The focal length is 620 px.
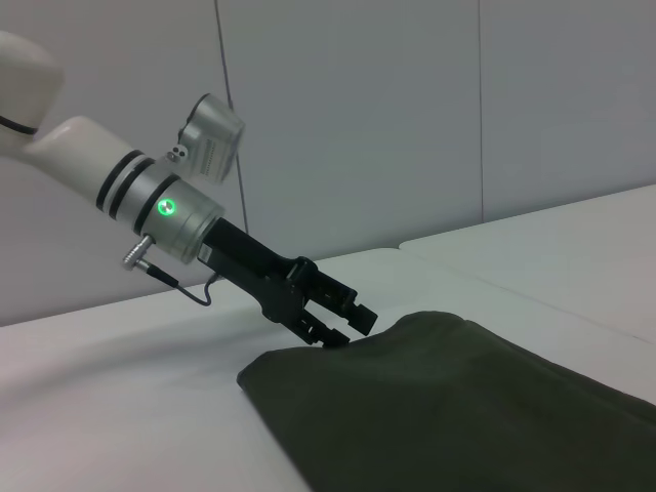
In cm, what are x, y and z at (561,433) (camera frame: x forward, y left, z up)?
(40.3, -14.6, -11.9)

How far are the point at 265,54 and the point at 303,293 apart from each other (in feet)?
1.32

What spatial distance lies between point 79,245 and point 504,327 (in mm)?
502

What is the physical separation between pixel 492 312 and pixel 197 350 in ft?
0.97

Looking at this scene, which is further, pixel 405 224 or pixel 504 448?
pixel 405 224

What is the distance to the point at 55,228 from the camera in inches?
29.09

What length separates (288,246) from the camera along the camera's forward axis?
0.86 metres

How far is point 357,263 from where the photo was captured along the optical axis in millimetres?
838

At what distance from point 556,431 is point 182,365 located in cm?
32.7

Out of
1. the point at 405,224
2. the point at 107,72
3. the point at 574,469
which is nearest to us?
the point at 574,469

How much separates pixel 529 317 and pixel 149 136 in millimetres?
489

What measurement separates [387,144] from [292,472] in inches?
23.17

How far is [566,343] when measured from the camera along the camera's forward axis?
1.768 ft

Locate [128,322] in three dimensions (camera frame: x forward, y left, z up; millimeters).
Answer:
(697, 229, -83)

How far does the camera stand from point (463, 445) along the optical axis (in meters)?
0.40

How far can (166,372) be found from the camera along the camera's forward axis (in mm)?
562

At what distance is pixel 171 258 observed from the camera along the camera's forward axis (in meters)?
0.80

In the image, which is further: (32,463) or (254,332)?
(254,332)

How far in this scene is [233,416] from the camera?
1.551 ft

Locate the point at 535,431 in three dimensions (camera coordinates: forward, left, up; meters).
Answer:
(0.408, -0.131, -0.119)

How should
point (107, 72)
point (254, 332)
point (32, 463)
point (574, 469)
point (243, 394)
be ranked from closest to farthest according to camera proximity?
1. point (574, 469)
2. point (32, 463)
3. point (243, 394)
4. point (254, 332)
5. point (107, 72)

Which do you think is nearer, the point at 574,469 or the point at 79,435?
the point at 574,469

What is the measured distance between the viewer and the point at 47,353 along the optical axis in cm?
63.0
